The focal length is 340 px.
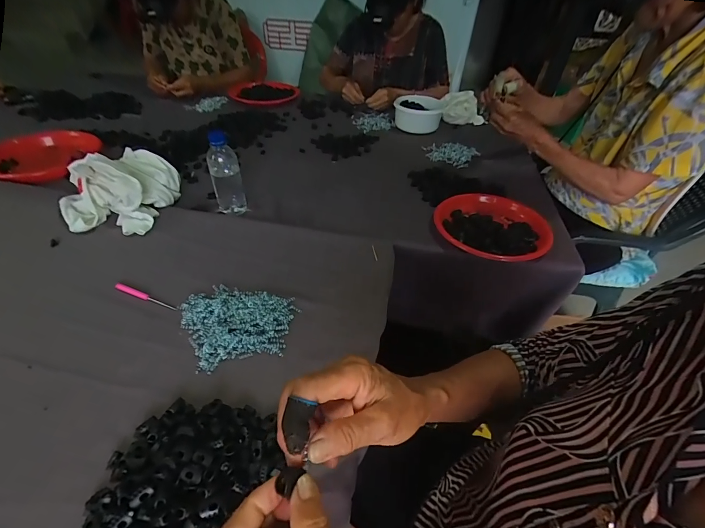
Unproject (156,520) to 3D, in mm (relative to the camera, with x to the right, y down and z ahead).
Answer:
(-177, 232, 308)

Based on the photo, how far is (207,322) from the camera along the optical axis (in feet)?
1.659

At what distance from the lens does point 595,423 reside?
0.221 meters

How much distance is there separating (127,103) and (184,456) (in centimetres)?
142.1

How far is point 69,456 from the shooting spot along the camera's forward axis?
37.6cm

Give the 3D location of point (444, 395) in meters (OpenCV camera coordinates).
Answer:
(0.078, 0.111, 0.288)

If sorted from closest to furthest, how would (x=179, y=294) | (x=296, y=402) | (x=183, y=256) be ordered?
(x=296, y=402)
(x=179, y=294)
(x=183, y=256)

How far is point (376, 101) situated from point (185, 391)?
3.648 feet

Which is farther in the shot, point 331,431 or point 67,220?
point 67,220

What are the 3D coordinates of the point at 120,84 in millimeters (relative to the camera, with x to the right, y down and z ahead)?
(-926, -715, 1363)

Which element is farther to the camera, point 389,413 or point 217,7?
point 217,7

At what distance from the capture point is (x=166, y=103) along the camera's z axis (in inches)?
54.03

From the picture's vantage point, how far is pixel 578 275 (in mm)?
658

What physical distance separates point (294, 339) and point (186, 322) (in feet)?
0.544

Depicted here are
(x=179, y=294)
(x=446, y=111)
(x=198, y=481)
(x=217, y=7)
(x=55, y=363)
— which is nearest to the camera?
(x=198, y=481)

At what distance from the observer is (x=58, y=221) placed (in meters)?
0.680

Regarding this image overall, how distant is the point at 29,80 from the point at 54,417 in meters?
1.451

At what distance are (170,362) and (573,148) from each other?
995 millimetres

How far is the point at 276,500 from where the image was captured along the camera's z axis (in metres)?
0.217

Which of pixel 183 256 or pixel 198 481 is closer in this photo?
pixel 198 481

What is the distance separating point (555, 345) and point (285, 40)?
2545 millimetres

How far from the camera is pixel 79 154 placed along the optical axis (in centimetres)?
92.6

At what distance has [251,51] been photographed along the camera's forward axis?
1763 mm
